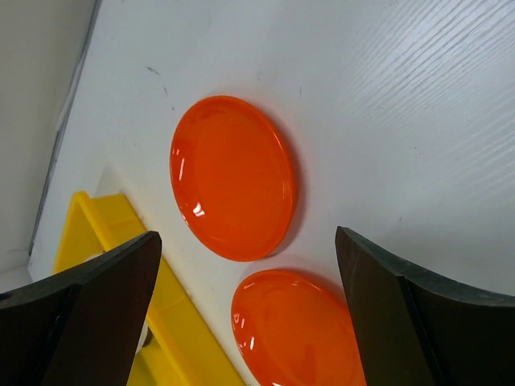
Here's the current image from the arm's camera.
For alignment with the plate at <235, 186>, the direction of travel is left.
